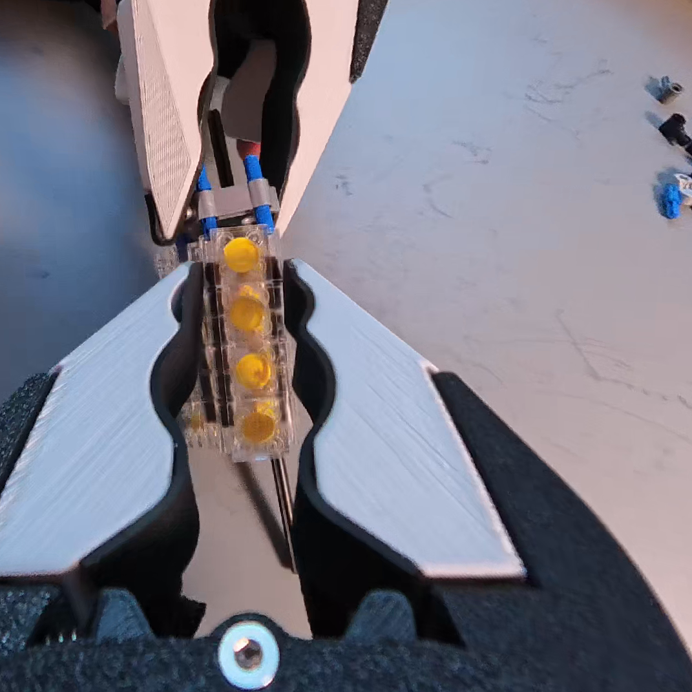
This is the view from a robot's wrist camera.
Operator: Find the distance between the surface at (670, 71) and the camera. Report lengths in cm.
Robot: 31.4 cm
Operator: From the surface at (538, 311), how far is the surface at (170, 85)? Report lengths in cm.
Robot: 17.1 cm
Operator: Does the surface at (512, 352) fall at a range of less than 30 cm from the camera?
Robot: yep
